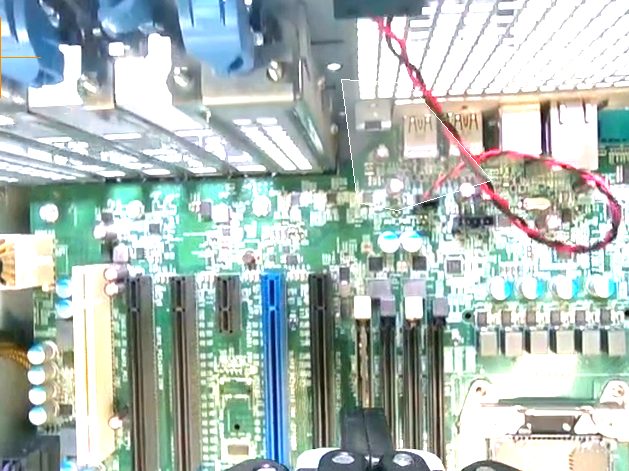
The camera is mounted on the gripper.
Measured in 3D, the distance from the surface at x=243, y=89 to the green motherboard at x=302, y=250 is 11.7 centimetres.
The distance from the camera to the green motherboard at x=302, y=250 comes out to 21.1 centimetres.
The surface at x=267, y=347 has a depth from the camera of 20.4 centimetres.
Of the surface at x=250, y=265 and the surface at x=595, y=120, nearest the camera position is the surface at x=595, y=120.
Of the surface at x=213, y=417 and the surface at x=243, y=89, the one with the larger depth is the surface at x=213, y=417.
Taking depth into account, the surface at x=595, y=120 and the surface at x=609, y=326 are 8.7 centimetres apart.
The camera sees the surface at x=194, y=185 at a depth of 21.6 centimetres.
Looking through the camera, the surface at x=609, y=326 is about 19.5 centimetres away.
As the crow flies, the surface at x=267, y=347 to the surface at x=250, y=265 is 3.6 centimetres.
